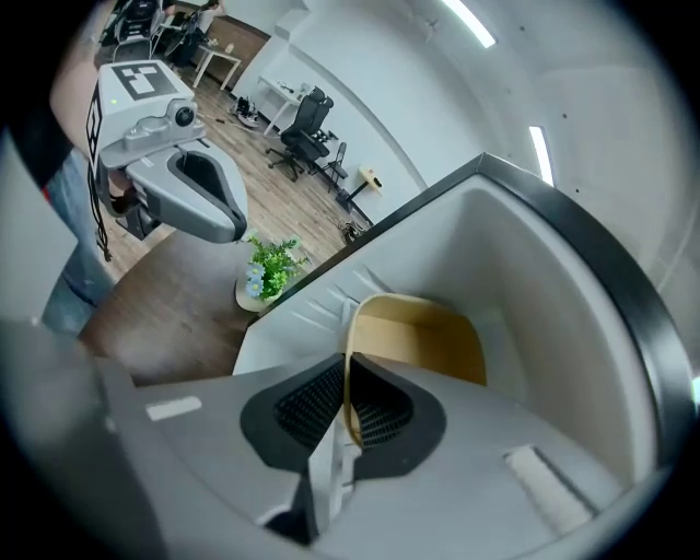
Tell me the distance from the viewpoint to the spot at pixel column 295, row 319. Roughly is fine. Don't use digits.

two hundred thirty-seven millimetres

How far back from the lens is the spot at pixel column 264, row 254? Roughly is fine. Don't use digits.

three hundred fifteen millimetres

Does the spot at pixel column 237, row 310 lie farther from the camera than the spot at pixel column 465, row 231? Return a boolean.

true

Does the spot at pixel column 356, row 211 sit beyond the 6000 millimetres mark from the camera? Return a boolean.

false

